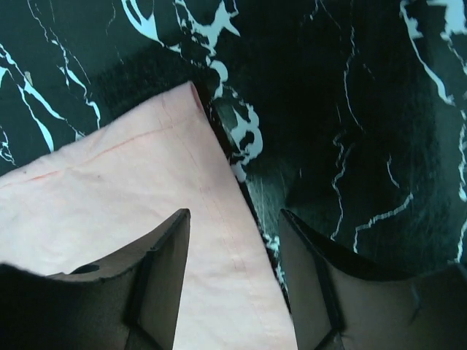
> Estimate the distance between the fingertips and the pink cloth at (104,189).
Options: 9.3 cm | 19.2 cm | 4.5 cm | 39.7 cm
9.3 cm
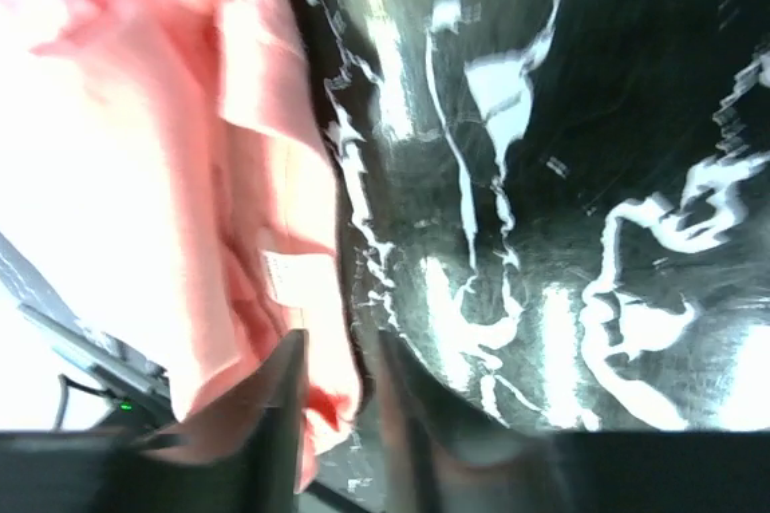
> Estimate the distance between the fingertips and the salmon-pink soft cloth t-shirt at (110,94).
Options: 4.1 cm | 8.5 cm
8.5 cm
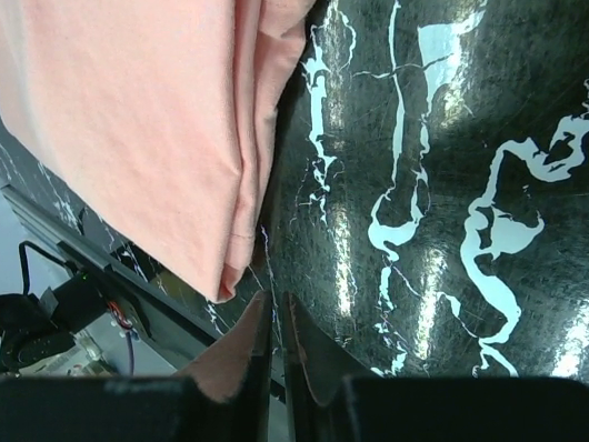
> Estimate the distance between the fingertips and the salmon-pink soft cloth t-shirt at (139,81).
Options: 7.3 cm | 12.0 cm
12.0 cm
